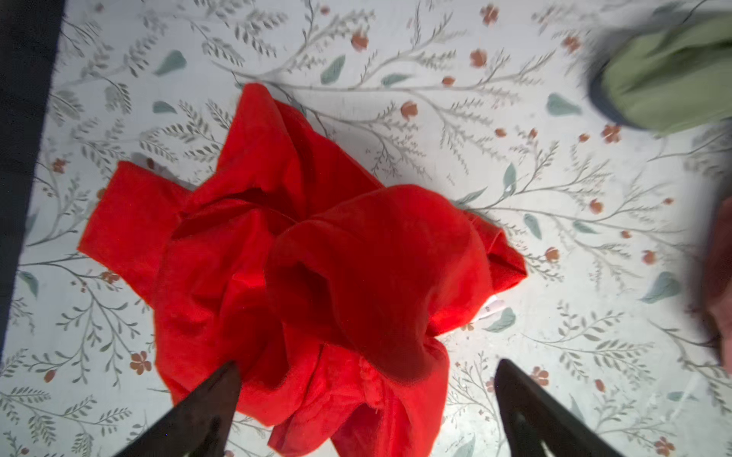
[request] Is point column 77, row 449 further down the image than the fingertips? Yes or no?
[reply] Yes.
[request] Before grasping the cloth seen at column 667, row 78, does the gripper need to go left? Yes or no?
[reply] No.
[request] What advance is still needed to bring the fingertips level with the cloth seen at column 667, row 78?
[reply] 0.145m.
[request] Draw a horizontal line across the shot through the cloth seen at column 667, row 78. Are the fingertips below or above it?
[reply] Below.
